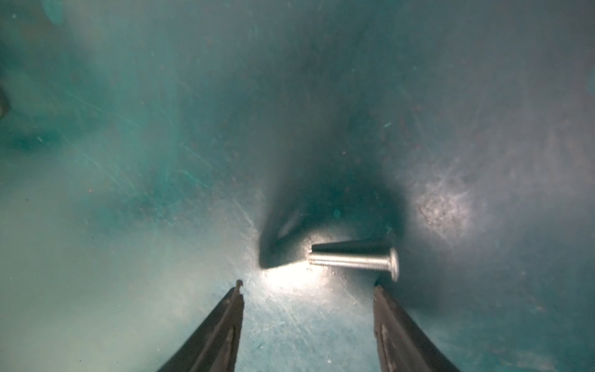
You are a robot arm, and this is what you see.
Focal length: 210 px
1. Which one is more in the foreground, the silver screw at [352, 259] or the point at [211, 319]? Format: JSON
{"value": "point at [211, 319]"}
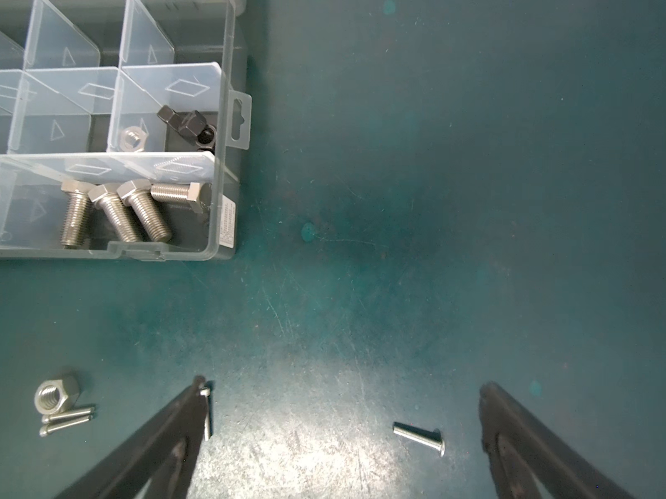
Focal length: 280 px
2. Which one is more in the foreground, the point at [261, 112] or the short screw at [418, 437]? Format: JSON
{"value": "short screw at [418, 437]"}
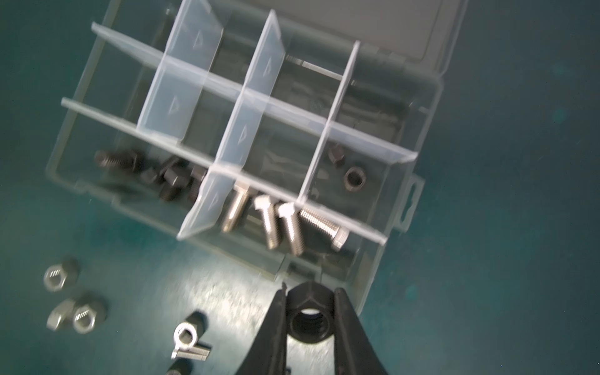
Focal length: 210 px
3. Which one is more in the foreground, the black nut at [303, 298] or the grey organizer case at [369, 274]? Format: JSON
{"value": "black nut"}
